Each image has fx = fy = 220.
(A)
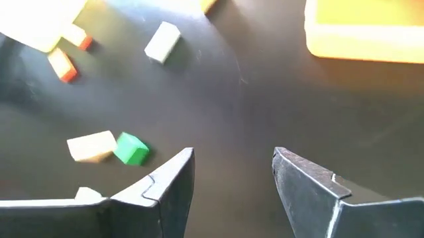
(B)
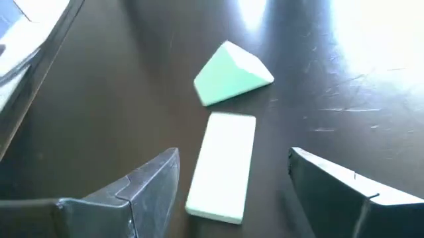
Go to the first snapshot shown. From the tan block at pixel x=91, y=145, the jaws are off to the right as seen in the photo.
